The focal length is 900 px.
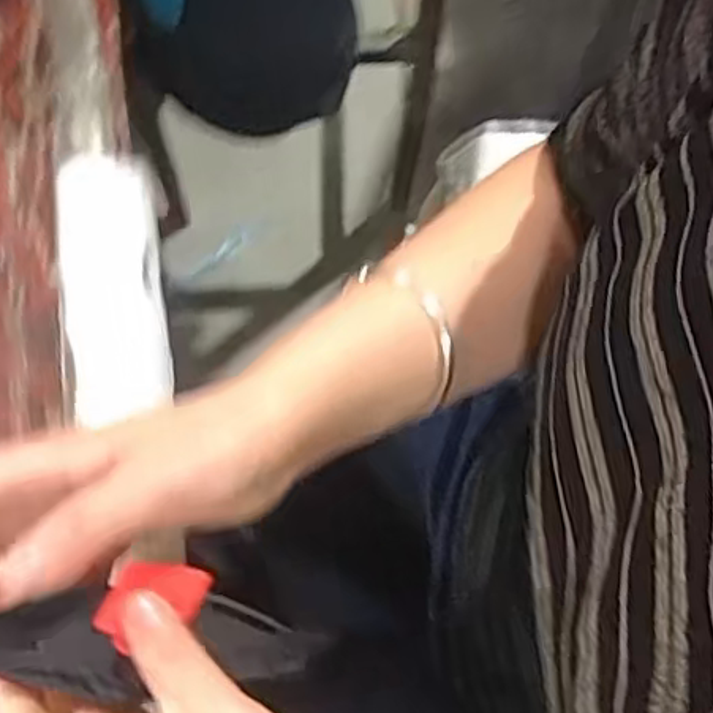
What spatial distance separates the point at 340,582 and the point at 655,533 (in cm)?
31.6

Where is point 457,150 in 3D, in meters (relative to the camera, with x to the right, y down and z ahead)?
(0.084, -0.161, 0.773)

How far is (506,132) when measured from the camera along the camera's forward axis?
29.71 inches

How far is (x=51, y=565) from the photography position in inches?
11.32

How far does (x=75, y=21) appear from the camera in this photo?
0.498m

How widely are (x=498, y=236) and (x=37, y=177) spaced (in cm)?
23.6

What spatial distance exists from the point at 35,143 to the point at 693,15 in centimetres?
32.6

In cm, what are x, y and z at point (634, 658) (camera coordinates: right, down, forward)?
(8.1, 8.9, 25.0)

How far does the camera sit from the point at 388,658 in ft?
1.816

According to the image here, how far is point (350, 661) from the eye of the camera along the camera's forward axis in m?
0.554

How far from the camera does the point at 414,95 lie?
1.006 metres

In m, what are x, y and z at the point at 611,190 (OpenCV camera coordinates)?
(0.100, -0.061, 0.364)

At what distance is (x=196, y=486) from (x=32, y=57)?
0.290 metres

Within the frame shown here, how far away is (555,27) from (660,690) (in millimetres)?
1223

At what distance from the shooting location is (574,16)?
132.1 centimetres

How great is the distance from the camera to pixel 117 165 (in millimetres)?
469

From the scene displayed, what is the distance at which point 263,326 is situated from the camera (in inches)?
47.77
